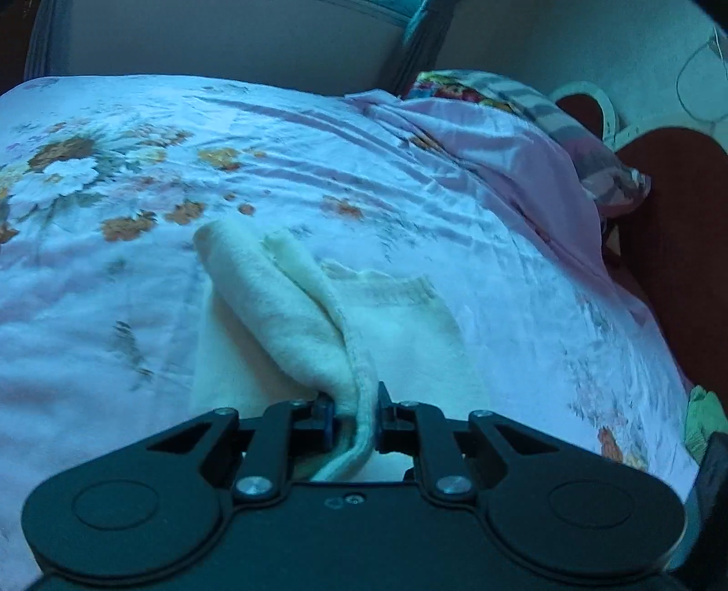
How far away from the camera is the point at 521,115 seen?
0.714 meters

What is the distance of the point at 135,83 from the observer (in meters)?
0.627

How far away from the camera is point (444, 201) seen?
597 mm

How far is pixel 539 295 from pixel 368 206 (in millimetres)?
305

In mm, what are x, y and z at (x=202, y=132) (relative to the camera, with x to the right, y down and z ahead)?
(-261, -298, 478)

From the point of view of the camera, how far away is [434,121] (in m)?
0.728

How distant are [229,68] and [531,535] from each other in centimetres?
181.3

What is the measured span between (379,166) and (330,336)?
0.528 metres

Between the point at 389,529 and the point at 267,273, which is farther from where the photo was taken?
the point at 267,273

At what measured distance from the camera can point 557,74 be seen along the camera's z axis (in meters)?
1.082

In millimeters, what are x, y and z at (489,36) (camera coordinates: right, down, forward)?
(763, -1553, 1350)

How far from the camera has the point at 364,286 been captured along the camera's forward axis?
337 mm

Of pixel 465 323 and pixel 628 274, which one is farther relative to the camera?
pixel 628 274

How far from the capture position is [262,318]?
0.160 metres

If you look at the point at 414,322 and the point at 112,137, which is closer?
the point at 414,322

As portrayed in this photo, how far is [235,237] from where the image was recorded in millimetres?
186

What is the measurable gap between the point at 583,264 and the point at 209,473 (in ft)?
2.750

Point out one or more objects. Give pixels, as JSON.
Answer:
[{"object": "dark red headboard", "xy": [673, 218]}]
